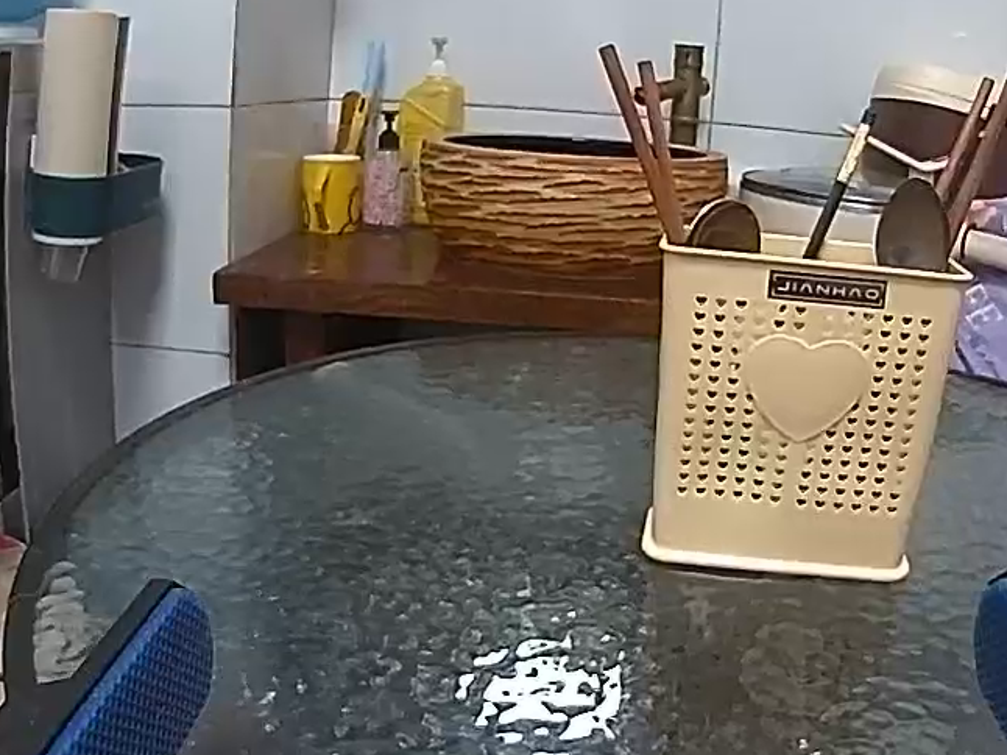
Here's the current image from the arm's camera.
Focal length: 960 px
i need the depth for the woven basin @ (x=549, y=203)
103.8cm
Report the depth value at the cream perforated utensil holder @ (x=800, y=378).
42.5cm
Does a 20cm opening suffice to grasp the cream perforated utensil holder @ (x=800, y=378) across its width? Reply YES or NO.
YES
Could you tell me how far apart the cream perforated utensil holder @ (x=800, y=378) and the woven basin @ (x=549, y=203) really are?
64.5cm
